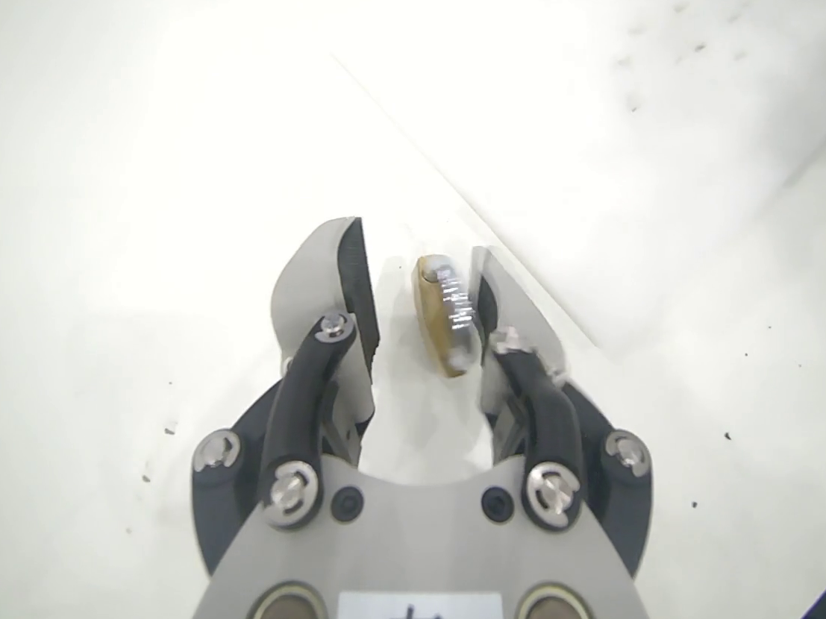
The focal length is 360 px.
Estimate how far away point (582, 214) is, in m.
0.17
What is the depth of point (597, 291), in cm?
16.1
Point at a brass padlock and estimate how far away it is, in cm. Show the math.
Pixel: (443, 310)
Edges: (432, 255), (460, 376)
Span in pixels = √((460 − 432)² + (376 − 255)²) = 124 px
Actual span ≈ 4.1 cm
Depth = focal length × actual span / span in pixels = 360 × 4.1 / 124 = 11.9 cm
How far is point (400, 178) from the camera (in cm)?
16.9
